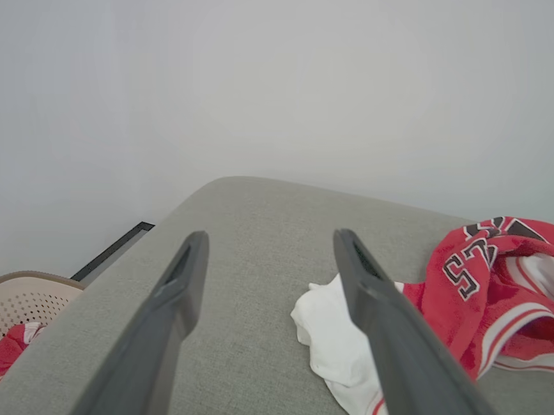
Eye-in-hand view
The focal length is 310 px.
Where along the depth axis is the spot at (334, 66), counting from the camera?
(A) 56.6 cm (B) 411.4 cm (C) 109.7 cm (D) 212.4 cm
A
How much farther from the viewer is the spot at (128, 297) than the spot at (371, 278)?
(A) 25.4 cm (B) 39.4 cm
A
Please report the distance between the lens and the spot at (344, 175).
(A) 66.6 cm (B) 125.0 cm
A
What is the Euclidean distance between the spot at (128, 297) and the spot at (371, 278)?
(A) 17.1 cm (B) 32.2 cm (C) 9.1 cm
B
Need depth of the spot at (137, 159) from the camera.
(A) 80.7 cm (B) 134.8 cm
A
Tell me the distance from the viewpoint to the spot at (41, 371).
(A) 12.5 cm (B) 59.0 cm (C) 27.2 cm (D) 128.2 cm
C
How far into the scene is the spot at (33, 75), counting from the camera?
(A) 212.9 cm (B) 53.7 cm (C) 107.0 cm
B
